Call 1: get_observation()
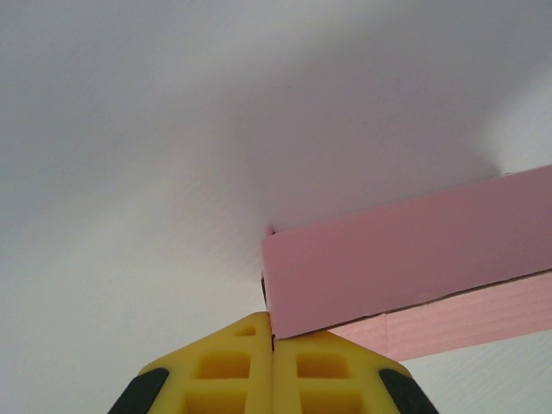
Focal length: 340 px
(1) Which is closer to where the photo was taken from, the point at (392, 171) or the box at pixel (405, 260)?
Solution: Looking at the point at (392, 171) and the box at pixel (405, 260), what sits nearer the lens is the box at pixel (405, 260).
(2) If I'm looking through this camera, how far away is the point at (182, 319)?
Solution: The point at (182, 319) appears at a camera distance of 0.212 metres.
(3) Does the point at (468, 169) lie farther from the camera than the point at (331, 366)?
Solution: Yes.
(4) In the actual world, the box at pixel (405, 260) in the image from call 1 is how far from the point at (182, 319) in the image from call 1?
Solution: distance from the box at pixel (405, 260) in the image from call 1 to the point at (182, 319) in the image from call 1 is roughly 0.166 metres
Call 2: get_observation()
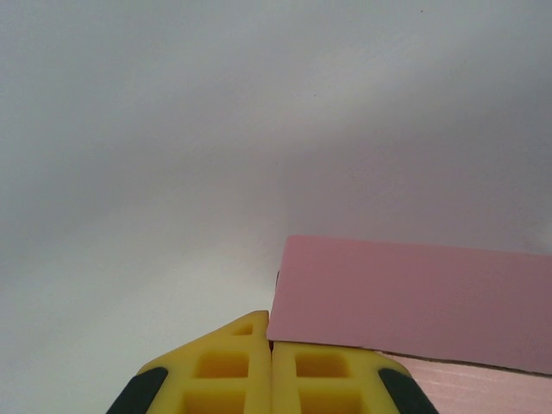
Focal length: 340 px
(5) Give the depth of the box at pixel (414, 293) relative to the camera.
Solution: From the lens, the box at pixel (414, 293) is about 0.076 metres away.
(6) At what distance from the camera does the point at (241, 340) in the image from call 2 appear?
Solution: Along the camera's viewing axis, the point at (241, 340) in the image from call 2 is 0.075 metres out.
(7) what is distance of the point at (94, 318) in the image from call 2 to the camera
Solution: The estimated depth of the point at (94, 318) in the image from call 2 from the camera is 0.224 metres.
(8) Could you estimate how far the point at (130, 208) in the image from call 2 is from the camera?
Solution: The camera sees the point at (130, 208) in the image from call 2 at a depth of 0.218 metres.
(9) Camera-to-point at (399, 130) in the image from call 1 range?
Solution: In camera coordinates, the point at (399, 130) in the image from call 1 has a depth of 0.208 metres.
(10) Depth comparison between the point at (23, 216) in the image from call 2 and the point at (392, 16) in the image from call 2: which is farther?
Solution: Of the point at (23, 216) in the image from call 2 and the point at (392, 16) in the image from call 2, the more distant from the viewpoint is the point at (23, 216) in the image from call 2.
